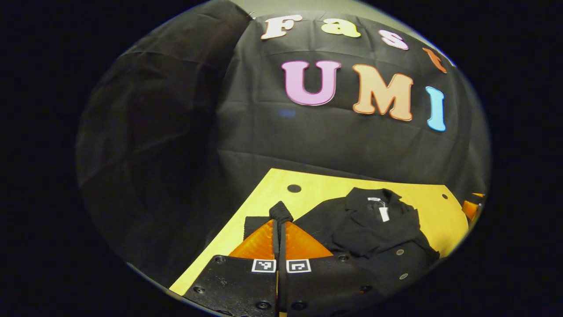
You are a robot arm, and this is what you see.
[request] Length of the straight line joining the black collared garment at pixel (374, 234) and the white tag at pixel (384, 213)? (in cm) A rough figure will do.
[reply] Around 12 centimetres, point to point.
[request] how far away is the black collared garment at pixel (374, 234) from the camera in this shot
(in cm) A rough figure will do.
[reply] Depth: 23 centimetres.
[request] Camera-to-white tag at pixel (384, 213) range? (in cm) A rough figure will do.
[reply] The white tag at pixel (384, 213) sits about 30 centimetres away.
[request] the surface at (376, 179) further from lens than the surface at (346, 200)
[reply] Yes
